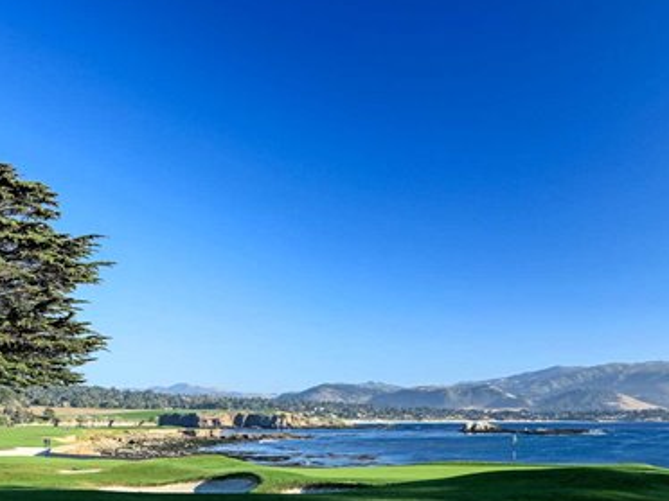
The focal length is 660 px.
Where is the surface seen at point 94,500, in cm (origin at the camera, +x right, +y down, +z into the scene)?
(-635, 659, 1764)

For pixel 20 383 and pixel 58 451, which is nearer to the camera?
pixel 20 383

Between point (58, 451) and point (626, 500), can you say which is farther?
point (58, 451)

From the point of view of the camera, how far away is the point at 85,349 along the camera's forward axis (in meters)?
31.2

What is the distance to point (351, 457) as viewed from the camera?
79057 mm

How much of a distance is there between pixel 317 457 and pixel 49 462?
46390 mm

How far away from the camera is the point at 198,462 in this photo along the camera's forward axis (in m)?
39.5

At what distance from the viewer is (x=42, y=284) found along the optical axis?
102ft

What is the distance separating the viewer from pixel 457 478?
2523 cm

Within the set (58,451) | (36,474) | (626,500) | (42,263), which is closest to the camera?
(626,500)

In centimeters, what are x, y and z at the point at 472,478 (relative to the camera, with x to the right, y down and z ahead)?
(500, 830, 2459)

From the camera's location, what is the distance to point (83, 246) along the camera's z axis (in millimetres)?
32134

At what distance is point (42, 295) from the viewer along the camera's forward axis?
101 ft

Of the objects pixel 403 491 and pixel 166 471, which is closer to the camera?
pixel 403 491

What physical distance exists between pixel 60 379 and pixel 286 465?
1374 inches

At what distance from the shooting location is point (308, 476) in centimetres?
2897

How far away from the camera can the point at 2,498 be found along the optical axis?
17.6 meters

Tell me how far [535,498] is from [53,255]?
2311cm

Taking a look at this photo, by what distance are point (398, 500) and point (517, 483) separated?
18.2 feet

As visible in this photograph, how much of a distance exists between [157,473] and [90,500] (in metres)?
13.9

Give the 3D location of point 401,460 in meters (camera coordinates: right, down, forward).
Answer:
(7.37, 23.06, 73.85)

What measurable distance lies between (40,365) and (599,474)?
23797mm

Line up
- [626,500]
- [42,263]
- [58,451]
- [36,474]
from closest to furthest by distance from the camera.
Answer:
[626,500] < [36,474] < [42,263] < [58,451]
